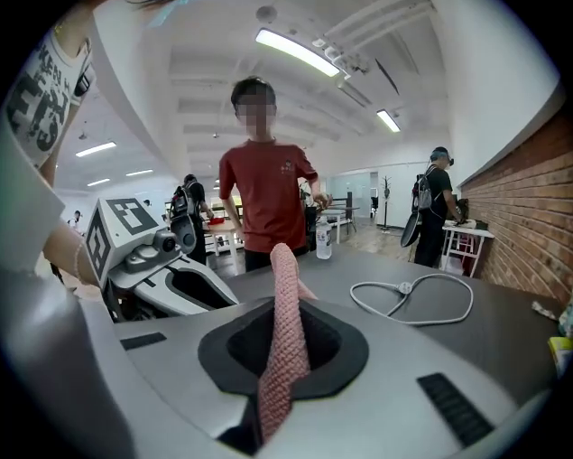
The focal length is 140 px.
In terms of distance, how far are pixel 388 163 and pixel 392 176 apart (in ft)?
1.62

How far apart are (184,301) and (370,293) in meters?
0.46

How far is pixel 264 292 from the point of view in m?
0.42

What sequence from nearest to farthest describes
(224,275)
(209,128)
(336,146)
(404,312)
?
(404,312) → (224,275) → (209,128) → (336,146)

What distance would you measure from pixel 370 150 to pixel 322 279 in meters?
5.67

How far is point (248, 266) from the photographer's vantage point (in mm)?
779

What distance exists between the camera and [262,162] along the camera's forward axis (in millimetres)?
608

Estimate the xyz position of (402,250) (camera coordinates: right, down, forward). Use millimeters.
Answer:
(2543, 471, 2404)

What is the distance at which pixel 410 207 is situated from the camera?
3.42 metres

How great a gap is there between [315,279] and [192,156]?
19.039 ft

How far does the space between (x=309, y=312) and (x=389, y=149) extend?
564.6 cm

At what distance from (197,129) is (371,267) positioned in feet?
15.41

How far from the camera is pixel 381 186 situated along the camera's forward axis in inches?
165.69

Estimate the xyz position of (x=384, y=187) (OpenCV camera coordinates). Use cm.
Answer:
(351.1, -149.9, 409.3)

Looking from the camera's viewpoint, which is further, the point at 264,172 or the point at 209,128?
the point at 209,128

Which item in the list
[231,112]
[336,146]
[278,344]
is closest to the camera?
[278,344]

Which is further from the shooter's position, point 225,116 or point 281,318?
point 225,116

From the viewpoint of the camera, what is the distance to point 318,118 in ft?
10.83

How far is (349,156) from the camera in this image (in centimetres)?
474.3

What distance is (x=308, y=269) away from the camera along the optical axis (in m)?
0.55

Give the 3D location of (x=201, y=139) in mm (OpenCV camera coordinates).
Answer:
(-2625, -2761, 3335)

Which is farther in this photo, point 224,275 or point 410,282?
point 224,275

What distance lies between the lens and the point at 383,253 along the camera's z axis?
2444 mm
